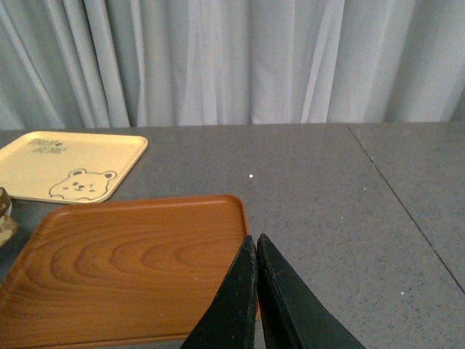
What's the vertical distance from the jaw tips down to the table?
Roughly 22.7 cm
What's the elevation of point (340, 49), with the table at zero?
Roughly 17.8 cm
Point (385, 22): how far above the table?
Roughly 22.9 cm
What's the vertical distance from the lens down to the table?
Roughly 30.3 cm
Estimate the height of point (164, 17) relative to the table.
Roughly 24.0 cm
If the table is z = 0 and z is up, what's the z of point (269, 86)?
Roughly 10.4 cm
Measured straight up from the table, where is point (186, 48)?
Roughly 18.5 cm
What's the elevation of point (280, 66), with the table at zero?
Roughly 14.9 cm
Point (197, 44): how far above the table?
Roughly 19.1 cm
